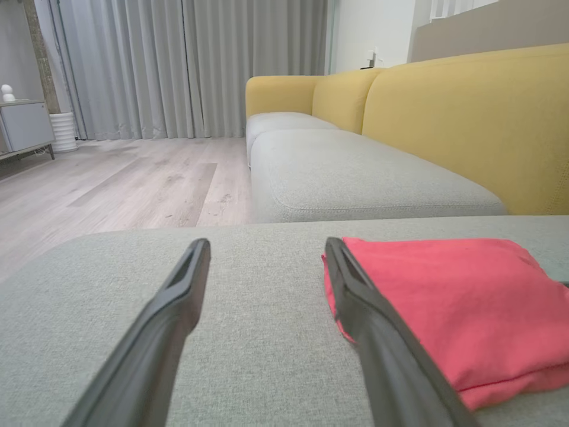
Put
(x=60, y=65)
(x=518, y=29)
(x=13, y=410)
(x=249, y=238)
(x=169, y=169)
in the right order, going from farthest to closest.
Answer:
(x=60, y=65) → (x=169, y=169) → (x=518, y=29) → (x=249, y=238) → (x=13, y=410)

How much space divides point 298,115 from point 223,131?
1.475m

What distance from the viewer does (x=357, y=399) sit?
18.0cm

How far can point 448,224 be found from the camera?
0.438 metres

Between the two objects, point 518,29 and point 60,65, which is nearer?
point 518,29

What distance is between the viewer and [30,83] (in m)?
2.534

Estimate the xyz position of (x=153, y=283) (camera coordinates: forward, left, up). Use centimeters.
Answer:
(28.6, 13.5, -7.2)

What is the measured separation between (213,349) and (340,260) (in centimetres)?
16.4

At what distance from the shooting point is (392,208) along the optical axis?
618 mm

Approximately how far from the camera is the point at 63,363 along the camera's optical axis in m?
0.197

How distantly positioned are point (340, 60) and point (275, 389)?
3170 millimetres

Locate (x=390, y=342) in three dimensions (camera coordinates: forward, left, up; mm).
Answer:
(64, -23, -29)

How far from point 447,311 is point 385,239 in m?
0.172

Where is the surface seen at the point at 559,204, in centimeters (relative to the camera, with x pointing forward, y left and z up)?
(63.0, -58.9, 1.9)

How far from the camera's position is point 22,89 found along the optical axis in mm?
2435

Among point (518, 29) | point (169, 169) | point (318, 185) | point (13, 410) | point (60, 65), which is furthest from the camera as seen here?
point (60, 65)

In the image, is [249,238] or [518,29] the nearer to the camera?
[249,238]

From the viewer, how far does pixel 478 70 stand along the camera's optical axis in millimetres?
842

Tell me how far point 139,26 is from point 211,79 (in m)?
0.899

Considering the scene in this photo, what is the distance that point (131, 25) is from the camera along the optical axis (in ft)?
9.879

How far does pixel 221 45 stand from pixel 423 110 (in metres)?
2.869

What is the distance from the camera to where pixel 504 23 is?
42.89 inches

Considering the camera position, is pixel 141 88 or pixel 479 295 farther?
pixel 141 88
